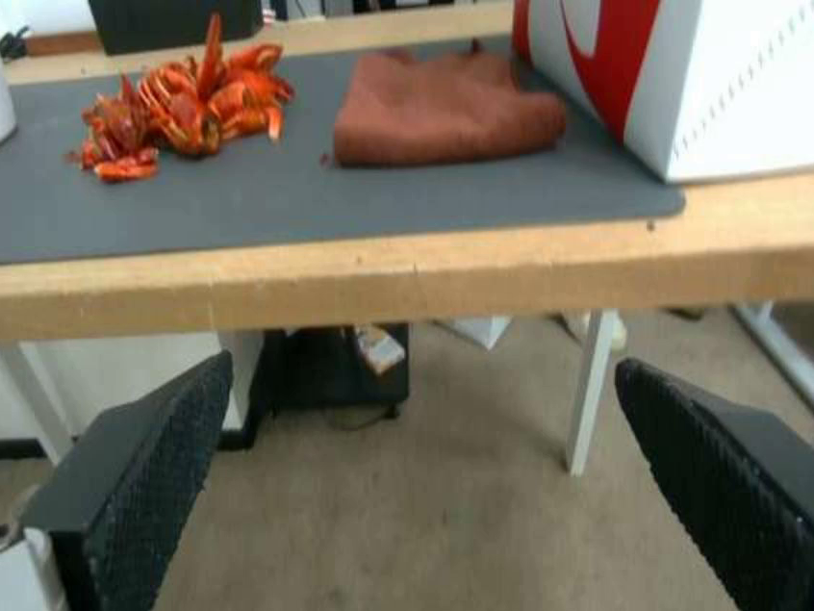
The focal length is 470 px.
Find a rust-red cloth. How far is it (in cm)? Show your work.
Location: (456, 107)
Endpoints: (341, 107), (564, 107)
Apparent span = 564 − 341 = 223 px
True span ≈ 14.8 cm
Distance = focal length × true span / apparent span = 470 × 14.8 / 223 = 31.2 cm
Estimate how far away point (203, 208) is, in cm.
28.9
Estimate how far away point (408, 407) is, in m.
1.326
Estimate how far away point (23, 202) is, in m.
0.321
